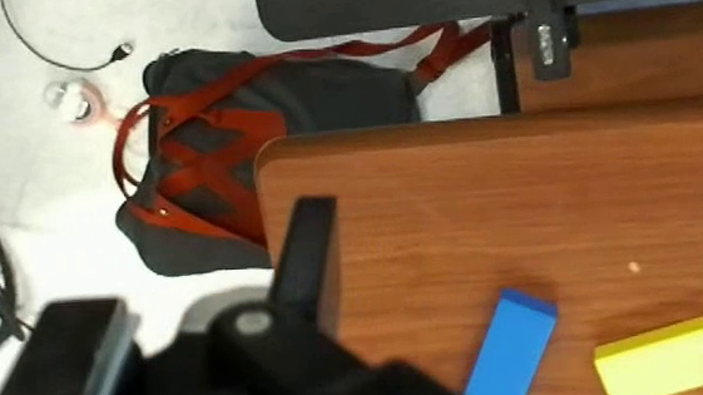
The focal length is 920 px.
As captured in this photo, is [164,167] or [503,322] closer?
[503,322]

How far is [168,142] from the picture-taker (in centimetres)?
127.3

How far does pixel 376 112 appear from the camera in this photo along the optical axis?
46.57 inches

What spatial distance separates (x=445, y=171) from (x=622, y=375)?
0.141 m

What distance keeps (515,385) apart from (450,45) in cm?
66.8

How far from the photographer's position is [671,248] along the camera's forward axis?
0.454m

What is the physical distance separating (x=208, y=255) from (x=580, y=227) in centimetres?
90.8

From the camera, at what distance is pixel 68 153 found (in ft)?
4.888

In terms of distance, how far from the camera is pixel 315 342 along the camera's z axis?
112 millimetres

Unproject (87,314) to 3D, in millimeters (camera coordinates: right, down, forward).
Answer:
(-31, 14, 116)

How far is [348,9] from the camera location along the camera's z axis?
1.606ft

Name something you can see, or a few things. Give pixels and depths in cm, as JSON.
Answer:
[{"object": "blue block", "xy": [511, 360], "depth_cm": 48.8}]

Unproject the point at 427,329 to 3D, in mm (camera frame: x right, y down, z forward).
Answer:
(42, 71, 504)

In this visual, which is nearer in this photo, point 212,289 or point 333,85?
point 333,85

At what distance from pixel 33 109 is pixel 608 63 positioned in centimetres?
100.3

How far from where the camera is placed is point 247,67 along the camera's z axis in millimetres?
1223

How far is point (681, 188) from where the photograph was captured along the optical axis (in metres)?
0.443

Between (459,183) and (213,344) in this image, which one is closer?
(213,344)
